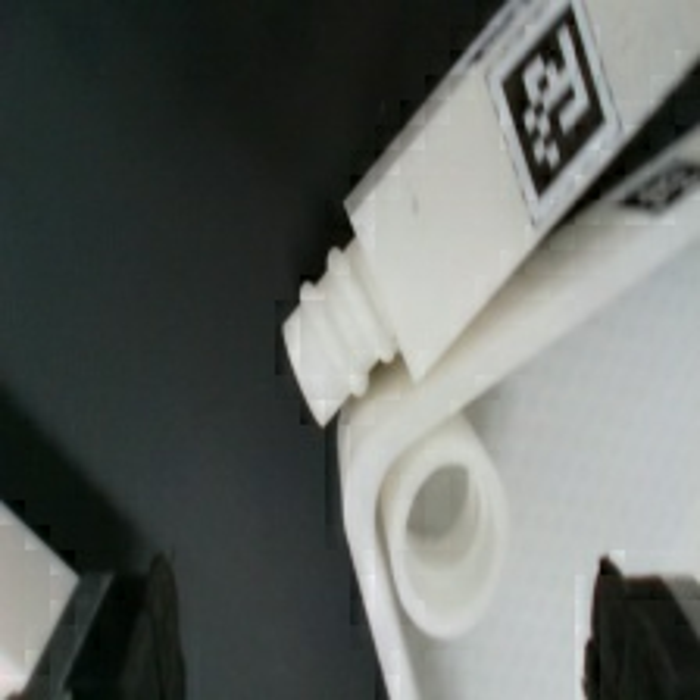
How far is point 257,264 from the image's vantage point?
0.15 m

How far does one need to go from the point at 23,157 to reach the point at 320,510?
0.349 ft

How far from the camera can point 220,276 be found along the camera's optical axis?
0.15 metres

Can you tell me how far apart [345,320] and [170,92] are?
0.208 ft

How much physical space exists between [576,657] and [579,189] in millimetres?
104

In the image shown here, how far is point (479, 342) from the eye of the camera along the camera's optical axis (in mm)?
133

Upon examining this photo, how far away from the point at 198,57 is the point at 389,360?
0.241 feet

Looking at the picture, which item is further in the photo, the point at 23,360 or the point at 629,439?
the point at 629,439

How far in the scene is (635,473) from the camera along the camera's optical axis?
0.17 metres

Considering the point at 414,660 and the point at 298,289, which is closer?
the point at 298,289

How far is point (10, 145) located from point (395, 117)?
11.1 cm

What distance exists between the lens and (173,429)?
0.513 feet

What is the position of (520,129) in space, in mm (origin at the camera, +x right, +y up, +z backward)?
(42, 30, -124)

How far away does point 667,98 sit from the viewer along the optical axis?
0.15 meters

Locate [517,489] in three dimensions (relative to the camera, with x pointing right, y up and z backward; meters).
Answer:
(0.056, -0.028, -0.169)

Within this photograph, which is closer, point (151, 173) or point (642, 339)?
point (151, 173)

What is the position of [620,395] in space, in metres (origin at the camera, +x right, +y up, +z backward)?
(0.090, -0.010, -0.168)

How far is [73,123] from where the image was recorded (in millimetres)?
142

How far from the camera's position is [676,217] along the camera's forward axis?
12.7 centimetres

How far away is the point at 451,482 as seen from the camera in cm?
16.3

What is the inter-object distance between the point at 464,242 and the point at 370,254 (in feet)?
0.08
